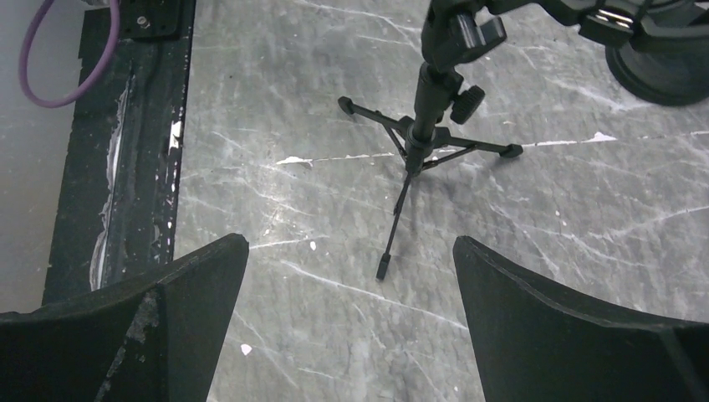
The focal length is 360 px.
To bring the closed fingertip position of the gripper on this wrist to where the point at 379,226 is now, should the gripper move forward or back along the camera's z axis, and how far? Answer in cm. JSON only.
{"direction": "forward", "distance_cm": 19.0}

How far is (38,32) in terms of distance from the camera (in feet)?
1.36

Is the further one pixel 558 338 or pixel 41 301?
pixel 41 301

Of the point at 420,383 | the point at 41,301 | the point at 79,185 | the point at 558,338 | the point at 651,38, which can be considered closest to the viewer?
the point at 558,338

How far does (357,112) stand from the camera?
13.63 inches

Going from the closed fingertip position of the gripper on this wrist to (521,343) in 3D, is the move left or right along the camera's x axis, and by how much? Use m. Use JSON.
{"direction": "right", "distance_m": 0.045}

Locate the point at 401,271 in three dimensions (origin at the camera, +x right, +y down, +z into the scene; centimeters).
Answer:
(3.7, 6.5, 32.7)

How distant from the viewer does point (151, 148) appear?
0.37 meters

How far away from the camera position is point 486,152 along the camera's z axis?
1.156 feet

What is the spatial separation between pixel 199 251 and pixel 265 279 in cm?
22.1

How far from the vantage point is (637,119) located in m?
0.35

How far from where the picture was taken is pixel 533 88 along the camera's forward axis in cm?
36.8

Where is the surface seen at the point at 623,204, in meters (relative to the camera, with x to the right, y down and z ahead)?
(0.242, 0.005, 0.331)

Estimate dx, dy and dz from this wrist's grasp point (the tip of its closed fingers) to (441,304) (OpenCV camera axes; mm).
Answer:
(76, 73, 168)

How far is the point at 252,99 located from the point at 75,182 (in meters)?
0.20

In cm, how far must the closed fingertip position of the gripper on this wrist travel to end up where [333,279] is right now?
18.8

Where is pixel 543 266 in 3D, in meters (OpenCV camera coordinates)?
(0.163, 0.060, 0.321)

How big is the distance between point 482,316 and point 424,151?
0.17 m

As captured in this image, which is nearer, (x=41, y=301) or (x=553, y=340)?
(x=553, y=340)

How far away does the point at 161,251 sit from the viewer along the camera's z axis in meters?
0.34

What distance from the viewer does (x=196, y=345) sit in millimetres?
107

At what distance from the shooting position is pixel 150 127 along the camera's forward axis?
37.7 cm

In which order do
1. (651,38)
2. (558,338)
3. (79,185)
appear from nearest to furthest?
(558,338), (651,38), (79,185)

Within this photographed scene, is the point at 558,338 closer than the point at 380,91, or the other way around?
the point at 558,338

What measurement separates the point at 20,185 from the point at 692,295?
2.100 feet

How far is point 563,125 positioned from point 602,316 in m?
0.34

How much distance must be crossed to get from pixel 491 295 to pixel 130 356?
0.09 meters
